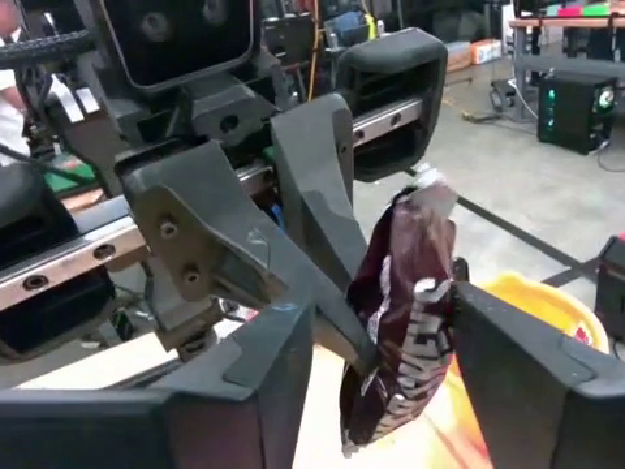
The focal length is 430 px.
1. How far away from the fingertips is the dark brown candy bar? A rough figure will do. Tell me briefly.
Something like 1 cm.
